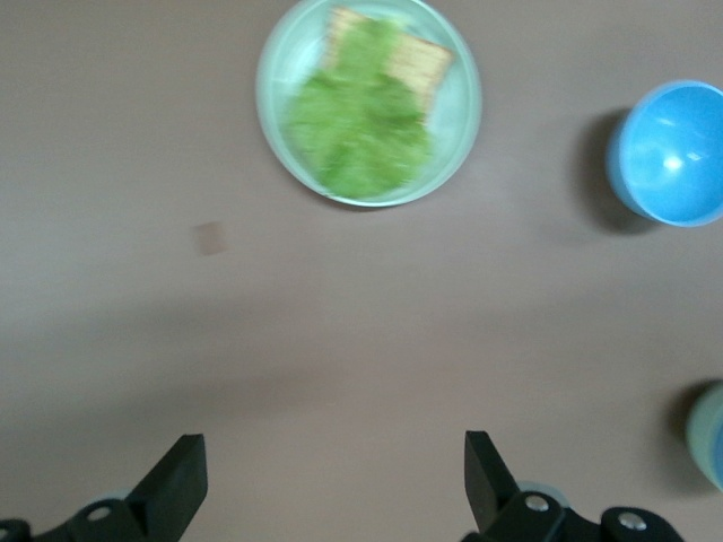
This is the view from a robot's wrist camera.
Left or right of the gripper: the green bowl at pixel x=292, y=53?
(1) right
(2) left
2
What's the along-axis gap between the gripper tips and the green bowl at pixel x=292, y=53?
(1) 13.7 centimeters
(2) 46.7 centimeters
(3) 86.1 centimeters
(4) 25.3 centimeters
4
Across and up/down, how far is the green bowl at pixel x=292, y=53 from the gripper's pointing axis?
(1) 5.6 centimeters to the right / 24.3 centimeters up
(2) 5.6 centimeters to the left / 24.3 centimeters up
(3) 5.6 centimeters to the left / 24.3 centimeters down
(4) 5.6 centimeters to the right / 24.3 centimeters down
2
